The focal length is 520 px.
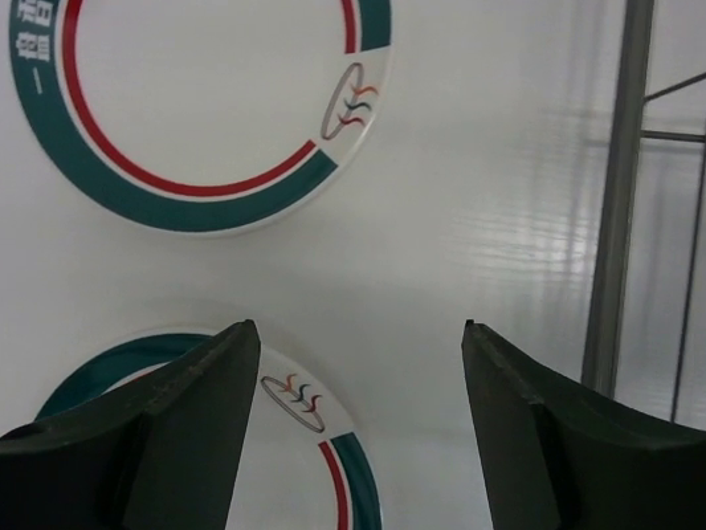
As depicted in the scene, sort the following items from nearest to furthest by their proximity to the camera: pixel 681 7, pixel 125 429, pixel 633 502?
1. pixel 633 502
2. pixel 125 429
3. pixel 681 7

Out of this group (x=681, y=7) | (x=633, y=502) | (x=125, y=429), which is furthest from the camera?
(x=681, y=7)

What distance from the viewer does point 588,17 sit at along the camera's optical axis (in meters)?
0.249

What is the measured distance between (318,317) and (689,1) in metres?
0.240

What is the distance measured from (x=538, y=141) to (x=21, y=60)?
0.279 metres

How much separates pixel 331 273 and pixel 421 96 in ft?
0.333

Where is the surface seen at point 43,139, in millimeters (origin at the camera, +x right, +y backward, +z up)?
(-168, -289, 68)

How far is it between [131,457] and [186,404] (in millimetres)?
21

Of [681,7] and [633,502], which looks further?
[681,7]

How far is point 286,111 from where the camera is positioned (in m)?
0.269

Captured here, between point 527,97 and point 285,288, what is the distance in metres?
0.157

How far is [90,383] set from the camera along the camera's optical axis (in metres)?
0.284

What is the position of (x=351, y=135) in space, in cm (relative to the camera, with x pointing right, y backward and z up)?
(0.0, -25.8, 6.4)

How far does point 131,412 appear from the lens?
0.084 m

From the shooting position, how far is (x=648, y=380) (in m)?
0.250

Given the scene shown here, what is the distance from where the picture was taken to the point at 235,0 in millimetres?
273

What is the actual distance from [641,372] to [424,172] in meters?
0.148

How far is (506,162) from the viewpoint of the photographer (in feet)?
0.843

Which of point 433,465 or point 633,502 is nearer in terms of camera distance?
point 633,502

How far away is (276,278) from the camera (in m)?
0.277

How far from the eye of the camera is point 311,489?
0.276 m

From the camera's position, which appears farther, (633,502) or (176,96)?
(176,96)

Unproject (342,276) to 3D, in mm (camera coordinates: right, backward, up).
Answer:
(-5, -271, -6)
